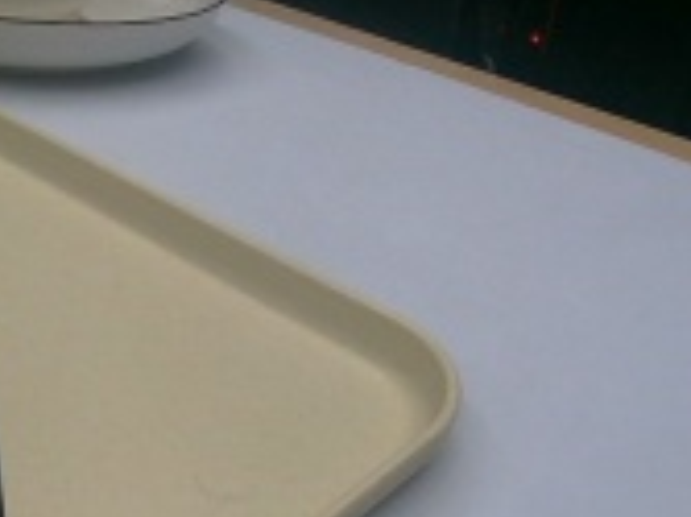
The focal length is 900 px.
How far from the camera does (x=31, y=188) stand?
0.283 m

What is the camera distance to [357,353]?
0.734ft

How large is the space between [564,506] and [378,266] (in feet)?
0.342

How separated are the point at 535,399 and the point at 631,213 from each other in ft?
0.457

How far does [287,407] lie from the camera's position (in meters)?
0.204

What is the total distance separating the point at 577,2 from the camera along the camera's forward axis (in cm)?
162.8

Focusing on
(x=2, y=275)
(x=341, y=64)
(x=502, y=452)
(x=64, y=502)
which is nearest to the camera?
(x=64, y=502)

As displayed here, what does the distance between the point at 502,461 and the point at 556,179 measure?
180 millimetres

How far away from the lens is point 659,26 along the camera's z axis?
1.600 metres

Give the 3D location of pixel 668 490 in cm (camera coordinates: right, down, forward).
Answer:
(7.3, 5.3, 20.2)

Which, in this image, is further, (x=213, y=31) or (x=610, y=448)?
(x=213, y=31)

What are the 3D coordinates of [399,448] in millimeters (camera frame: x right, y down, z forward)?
(12, 42, 196)

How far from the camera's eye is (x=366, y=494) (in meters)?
0.168

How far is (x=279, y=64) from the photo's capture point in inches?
17.31

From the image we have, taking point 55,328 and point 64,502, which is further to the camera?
point 55,328

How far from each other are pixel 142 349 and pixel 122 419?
0.028 m

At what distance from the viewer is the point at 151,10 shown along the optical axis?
0.454 metres

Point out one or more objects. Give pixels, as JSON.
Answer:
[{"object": "plate", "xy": [122, 18]}]
